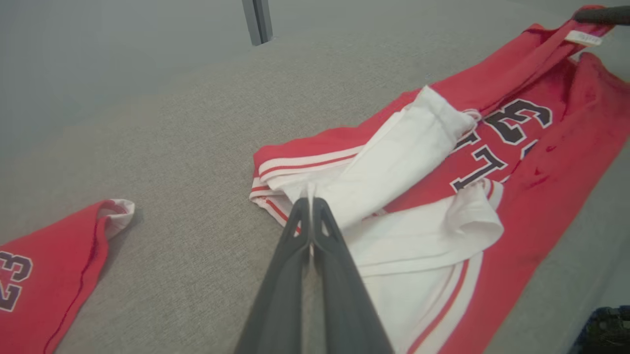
Operator: Checking: how far is the spot at pixel (x=495, y=279) from my camera right now in meters?
Robot: about 0.155 m
Operator: What's the distance to the spot at pixel (x=583, y=115) from the camera position in meters?
Robot: about 0.224 m
Operator: Please determine how far apart the spot at pixel (x=151, y=134) and the spot at pixel (x=413, y=37) are. Report lengths in meters.
Robot: about 0.356 m
Operator: Need to know if the spot at pixel (x=92, y=301) is further from the camera than the spot at pixel (x=413, y=37). Reply YES or NO.
Robot: NO
Operator: Give me the depth of the spot at pixel (x=151, y=134). Report lengths in meters.
Robot: about 0.265 m
Operator: depth from camera for the spot at pixel (x=492, y=309)
Report lengths in meters.
Robot: about 0.147 m
Operator: Could you estimate how far the spot at pixel (x=174, y=307) is from the camera in meters?
Robot: about 0.159 m
Operator: Straight-line distance, the spot at pixel (x=174, y=307) to the spot at pixel (x=495, y=279) in meters?
Robot: about 0.211 m
